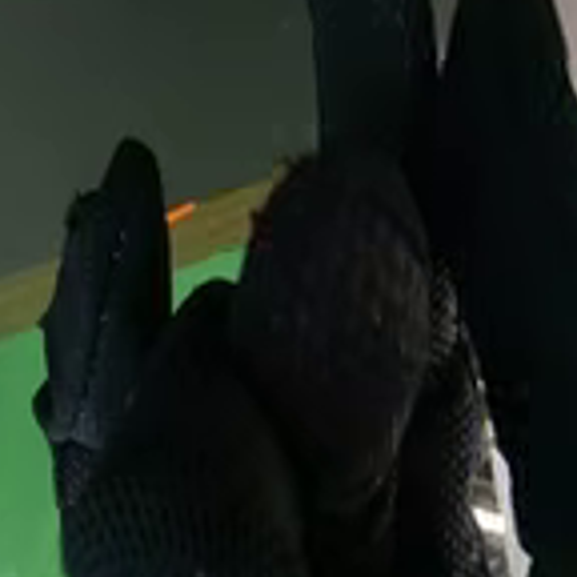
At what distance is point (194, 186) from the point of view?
0.283 meters

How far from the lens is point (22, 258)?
0.269 m

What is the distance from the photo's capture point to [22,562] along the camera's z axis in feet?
3.648

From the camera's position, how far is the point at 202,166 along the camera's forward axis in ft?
0.874

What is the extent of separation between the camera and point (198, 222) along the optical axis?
0.334 metres

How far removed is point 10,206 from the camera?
0.721ft

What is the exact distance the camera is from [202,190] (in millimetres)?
294
